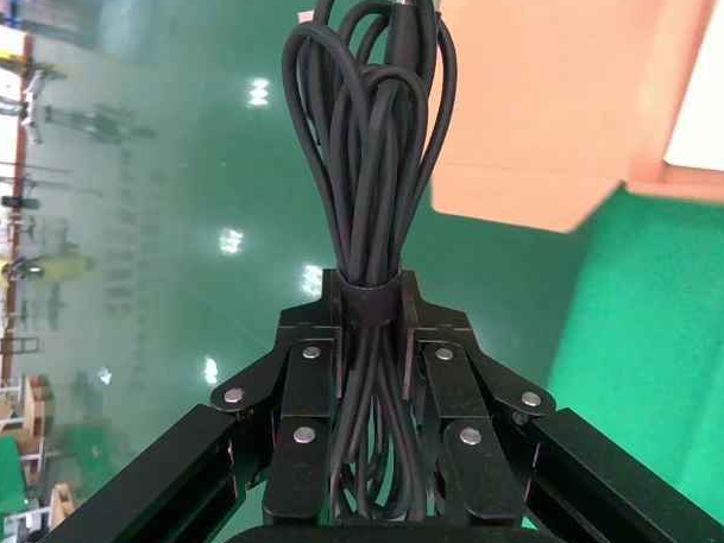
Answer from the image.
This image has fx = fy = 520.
Can you tell how much farther the camera is from the surface at (532, 278) than from the surface at (697, 342)? 93 mm behind.
Answer this for the image: the surface at (516, 58) closer to the camera than the surface at (704, 99)? True or false? false
Are the camera and the surface at (568, 94) separated by more than 950 mm? True or false? false
How far away from the viewer does the surface at (488, 379) sit? It's roughly 116 mm from the lens.
What's the z-distance of the surface at (629, 402) from the camera? 398 mm.
